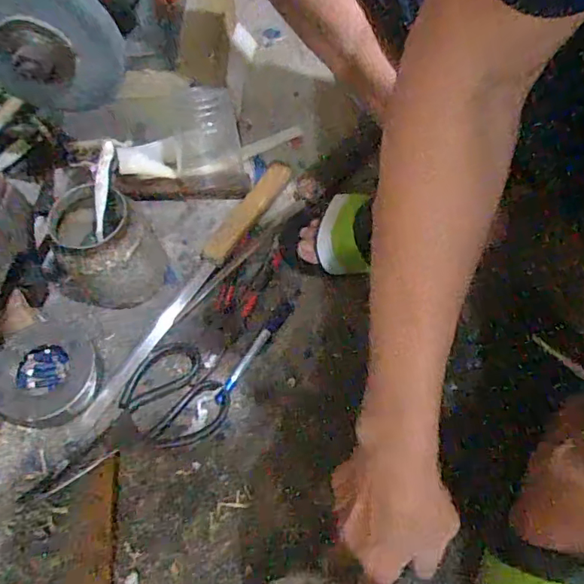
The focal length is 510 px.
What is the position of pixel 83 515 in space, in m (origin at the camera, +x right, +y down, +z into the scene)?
(-0.200, 0.214, 0.488)

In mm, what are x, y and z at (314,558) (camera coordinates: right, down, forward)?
(20, 238, 453)

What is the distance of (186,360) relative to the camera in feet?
1.805

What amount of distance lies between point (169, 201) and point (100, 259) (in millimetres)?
180

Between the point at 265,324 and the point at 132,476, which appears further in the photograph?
the point at 265,324

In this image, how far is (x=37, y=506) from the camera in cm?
49.5

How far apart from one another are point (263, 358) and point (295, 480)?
0.428 feet

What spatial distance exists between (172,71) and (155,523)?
21.54 inches

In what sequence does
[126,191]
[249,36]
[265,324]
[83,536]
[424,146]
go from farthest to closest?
1. [249,36]
2. [126,191]
3. [265,324]
4. [83,536]
5. [424,146]

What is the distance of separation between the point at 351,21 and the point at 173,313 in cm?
35.4

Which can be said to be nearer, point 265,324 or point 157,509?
point 157,509

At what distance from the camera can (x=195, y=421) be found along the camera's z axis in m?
0.522

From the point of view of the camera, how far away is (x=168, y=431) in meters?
0.517

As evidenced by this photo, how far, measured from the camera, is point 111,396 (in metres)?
0.552

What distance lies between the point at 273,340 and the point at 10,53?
38.5 centimetres

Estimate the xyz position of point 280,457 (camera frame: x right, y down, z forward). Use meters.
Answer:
(-0.012, 0.164, 0.504)

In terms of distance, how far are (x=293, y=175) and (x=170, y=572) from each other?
465 mm

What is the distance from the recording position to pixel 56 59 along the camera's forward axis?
50.0cm

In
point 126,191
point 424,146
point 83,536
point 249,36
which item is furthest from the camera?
point 249,36

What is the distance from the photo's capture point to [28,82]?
1.706 ft

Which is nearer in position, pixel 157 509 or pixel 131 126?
pixel 157 509

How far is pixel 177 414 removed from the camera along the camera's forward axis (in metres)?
0.526

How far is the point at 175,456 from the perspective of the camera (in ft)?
1.666
